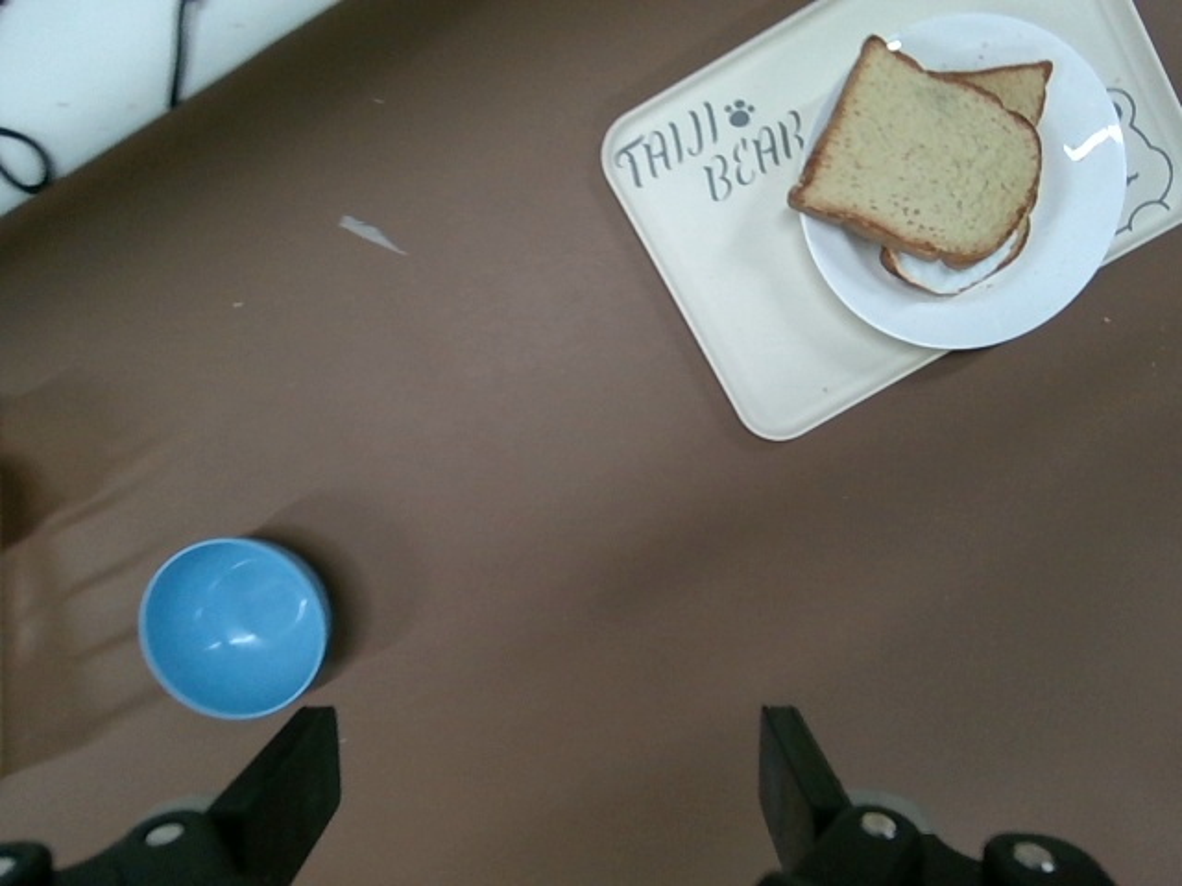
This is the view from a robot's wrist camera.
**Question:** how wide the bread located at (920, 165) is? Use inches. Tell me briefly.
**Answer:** In reality, the bread located at (920, 165) is 5.5 in wide.

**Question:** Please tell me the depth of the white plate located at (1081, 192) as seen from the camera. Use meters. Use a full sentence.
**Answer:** The z-distance from the camera to the white plate located at (1081, 192) is 0.511 m.

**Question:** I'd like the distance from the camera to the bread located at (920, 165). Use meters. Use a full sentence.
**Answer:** From where the picture was taken, the bread located at (920, 165) is about 0.464 m away.

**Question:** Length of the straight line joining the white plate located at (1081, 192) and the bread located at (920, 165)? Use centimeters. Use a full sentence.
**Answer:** distance from the white plate located at (1081, 192) to the bread located at (920, 165) is roughly 14.6 cm

